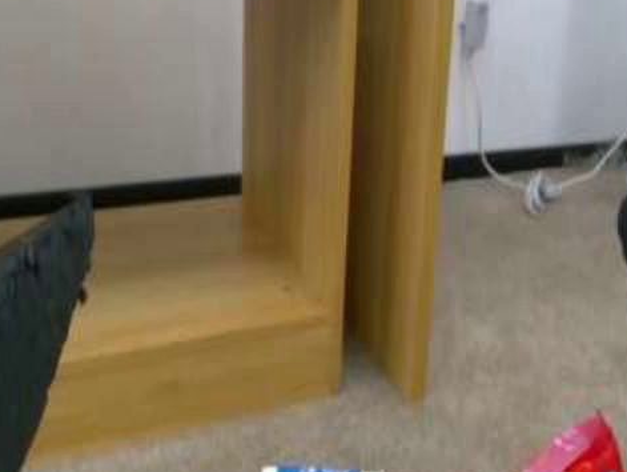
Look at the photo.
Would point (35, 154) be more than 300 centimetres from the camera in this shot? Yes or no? no
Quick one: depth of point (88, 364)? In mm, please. Point (88, 364) sits about 750 millimetres away.
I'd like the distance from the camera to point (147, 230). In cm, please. Depth: 102.5 centimetres.
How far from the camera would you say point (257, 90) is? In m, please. The camera is 1.003 metres from point (257, 90).
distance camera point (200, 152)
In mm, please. 1377 millimetres or so.
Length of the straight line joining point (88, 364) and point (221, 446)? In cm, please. 17.6 centimetres
